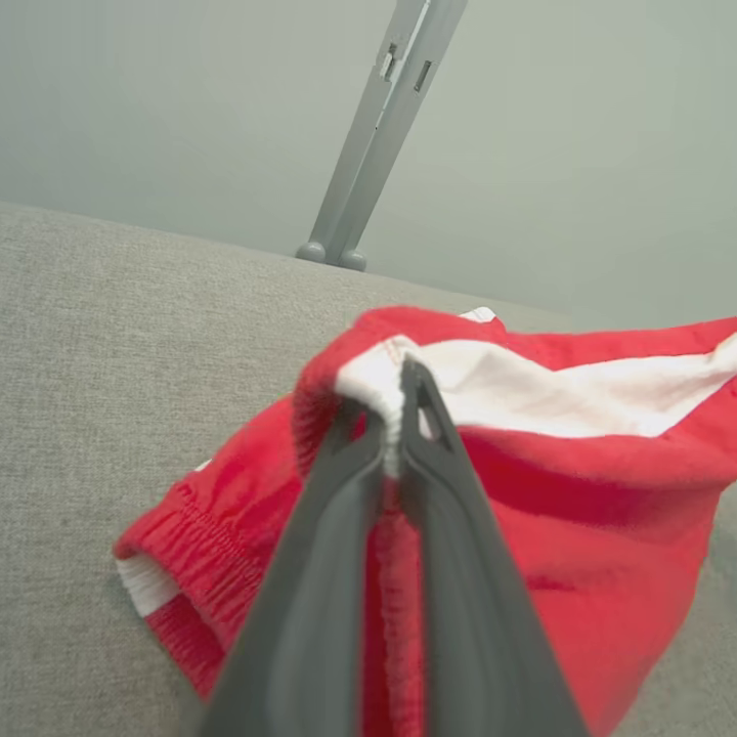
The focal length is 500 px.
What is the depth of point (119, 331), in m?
0.230
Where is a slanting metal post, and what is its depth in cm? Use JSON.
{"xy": [414, 73], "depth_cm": 59.1}
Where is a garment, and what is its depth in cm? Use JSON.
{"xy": [674, 418], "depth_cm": 19.1}
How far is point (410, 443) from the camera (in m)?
0.080
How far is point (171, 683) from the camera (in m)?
0.136
